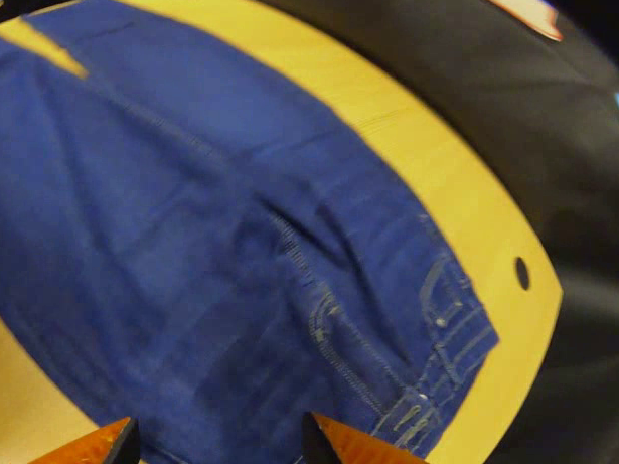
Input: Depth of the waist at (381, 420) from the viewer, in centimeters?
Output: Relative to the camera, the waist at (381, 420) sits at a depth of 20.5 centimetres.
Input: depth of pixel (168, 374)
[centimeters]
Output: The camera sees pixel (168, 374) at a depth of 16.3 centimetres.
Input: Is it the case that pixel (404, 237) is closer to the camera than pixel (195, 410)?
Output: Nope
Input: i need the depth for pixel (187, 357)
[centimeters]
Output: From the viewpoint of this photo, pixel (187, 357) is 17.5 centimetres away.
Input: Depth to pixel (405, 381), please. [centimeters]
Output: Pixel (405, 381) sits 23.1 centimetres from the camera.
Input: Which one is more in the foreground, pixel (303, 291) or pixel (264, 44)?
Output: From the camera's viewpoint, the closer of pixel (303, 291) and pixel (264, 44) is pixel (303, 291).
